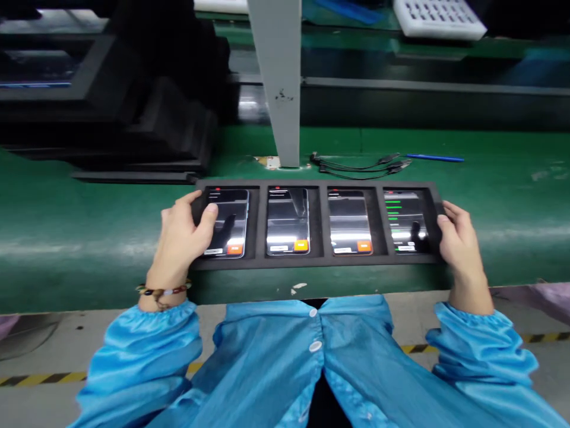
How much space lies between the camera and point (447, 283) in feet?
1.032

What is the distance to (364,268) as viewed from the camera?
0.334 meters

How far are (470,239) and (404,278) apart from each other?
0.479 feet

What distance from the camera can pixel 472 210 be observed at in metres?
0.364

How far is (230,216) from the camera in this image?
1.332ft

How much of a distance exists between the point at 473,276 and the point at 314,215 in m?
0.293

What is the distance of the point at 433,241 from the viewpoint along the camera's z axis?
0.327m

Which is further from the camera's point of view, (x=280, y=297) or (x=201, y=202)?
(x=201, y=202)

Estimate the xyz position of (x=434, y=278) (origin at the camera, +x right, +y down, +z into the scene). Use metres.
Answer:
(0.288, 0.165, 0.320)

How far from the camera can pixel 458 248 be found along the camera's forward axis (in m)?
0.261

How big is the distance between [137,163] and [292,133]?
258 millimetres

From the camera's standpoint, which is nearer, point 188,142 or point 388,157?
point 188,142

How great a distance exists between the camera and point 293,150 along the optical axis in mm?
273

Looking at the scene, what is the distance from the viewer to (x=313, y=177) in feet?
1.303

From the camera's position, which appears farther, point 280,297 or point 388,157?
point 388,157

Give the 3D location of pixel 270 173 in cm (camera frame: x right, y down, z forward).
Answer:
(-2.9, -11.9, 41.2)

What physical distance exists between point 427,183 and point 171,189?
54.4 centimetres

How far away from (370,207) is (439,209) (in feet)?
0.453

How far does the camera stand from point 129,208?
0.417 m

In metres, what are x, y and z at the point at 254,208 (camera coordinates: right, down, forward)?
(-0.056, -0.015, 0.375)

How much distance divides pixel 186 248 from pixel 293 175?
0.266 m
